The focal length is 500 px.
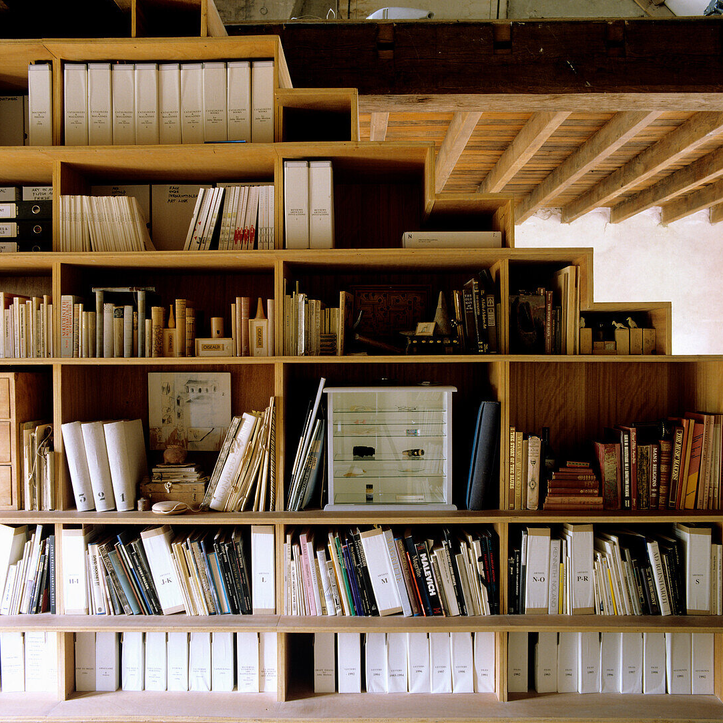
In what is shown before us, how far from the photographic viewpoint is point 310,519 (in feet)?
5.39

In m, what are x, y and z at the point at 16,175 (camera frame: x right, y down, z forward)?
(-1.29, -0.69, 1.85)

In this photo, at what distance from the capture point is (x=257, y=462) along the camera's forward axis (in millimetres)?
1724

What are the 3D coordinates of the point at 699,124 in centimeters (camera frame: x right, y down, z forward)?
(161, -113, 236)

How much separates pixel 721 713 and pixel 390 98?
2425mm

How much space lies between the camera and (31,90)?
1.73m

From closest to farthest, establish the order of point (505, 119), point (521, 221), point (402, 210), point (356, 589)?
point (356, 589) → point (402, 210) → point (505, 119) → point (521, 221)

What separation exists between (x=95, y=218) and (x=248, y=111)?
650 millimetres

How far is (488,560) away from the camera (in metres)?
1.69

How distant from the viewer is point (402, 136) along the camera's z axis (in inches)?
106

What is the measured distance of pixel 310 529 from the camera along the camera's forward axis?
1.80 m

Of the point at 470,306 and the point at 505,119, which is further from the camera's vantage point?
the point at 505,119

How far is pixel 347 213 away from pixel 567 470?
127 cm

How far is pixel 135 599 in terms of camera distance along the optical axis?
1.70 metres

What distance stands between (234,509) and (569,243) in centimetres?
407

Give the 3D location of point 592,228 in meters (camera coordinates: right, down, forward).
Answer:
(2.16, -1.24, 4.65)

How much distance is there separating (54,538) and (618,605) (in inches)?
76.8

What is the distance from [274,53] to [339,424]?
128cm

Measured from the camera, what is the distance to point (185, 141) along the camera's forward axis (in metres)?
1.72

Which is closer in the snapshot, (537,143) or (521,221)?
(537,143)

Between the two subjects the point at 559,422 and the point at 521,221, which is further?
the point at 521,221

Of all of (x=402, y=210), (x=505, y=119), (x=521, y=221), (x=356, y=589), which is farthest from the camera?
(x=521, y=221)

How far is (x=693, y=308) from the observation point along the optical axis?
467 cm
